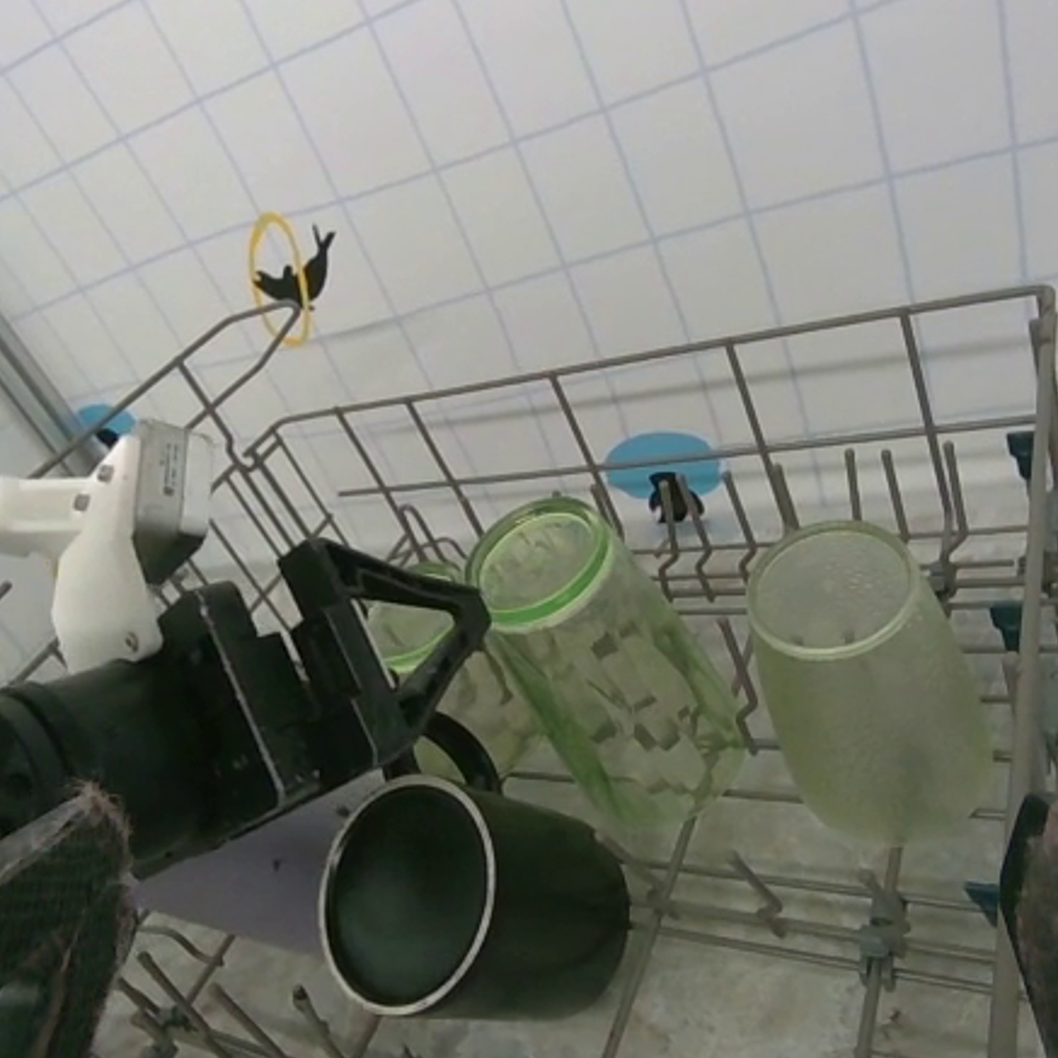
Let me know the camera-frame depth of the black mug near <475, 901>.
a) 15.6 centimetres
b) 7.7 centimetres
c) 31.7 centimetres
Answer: c)
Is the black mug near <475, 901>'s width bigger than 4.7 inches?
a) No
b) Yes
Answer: a)
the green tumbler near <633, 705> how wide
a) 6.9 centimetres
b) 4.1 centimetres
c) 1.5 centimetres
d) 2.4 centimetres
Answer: a)
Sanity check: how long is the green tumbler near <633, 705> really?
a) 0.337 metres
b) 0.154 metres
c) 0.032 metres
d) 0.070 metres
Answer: b)
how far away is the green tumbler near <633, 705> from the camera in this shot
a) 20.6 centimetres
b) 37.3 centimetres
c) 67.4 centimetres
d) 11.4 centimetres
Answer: b)
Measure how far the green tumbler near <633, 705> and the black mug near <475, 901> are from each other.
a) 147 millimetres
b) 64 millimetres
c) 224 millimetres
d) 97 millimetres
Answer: d)
